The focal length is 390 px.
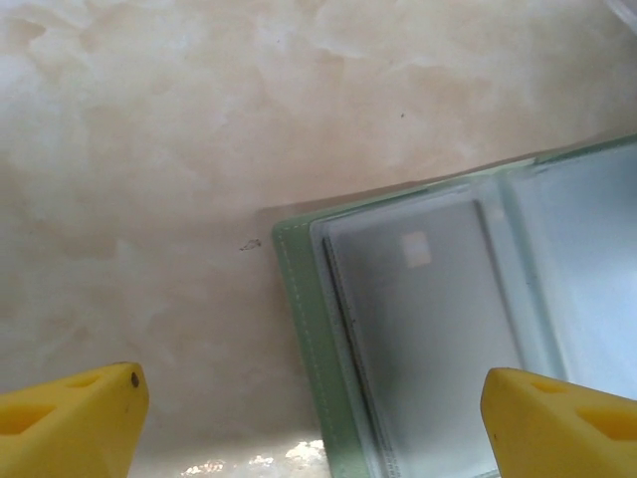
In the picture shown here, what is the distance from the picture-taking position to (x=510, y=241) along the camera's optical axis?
0.138 meters

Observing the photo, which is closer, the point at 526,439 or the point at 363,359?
the point at 526,439

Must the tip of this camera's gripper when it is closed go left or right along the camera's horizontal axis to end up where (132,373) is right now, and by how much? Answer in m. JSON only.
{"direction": "left", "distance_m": 0.041}

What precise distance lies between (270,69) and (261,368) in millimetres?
107

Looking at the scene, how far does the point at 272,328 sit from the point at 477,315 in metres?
0.072

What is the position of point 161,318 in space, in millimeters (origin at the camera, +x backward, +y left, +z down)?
(-133, 51, 26)

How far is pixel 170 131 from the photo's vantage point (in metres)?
0.138

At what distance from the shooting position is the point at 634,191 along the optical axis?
0.148 metres

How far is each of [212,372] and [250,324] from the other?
0.068 ft

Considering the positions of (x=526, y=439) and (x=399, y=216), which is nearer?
(x=526, y=439)

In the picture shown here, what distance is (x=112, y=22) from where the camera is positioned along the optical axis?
0.458 feet

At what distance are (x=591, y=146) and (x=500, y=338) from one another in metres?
0.083

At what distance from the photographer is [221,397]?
0.133 metres

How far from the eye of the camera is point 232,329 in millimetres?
135

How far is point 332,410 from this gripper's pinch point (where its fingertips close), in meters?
0.047

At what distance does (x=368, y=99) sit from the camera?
0.145 m

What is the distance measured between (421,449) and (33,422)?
117mm

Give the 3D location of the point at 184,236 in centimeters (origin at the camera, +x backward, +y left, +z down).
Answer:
(-13.6, 4.4, -0.2)

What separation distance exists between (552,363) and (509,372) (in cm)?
6.8

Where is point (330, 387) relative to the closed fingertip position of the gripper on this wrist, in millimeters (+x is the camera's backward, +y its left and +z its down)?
(-40, -6, 15)

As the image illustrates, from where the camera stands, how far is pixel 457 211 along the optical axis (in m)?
0.140

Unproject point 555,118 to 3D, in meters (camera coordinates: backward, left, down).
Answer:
(-0.150, -0.094, -0.048)

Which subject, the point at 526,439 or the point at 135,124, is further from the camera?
the point at 135,124

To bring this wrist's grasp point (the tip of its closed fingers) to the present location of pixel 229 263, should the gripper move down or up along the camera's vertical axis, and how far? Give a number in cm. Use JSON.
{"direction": "up", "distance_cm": 2.7}

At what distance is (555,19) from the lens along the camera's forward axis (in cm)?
15.3
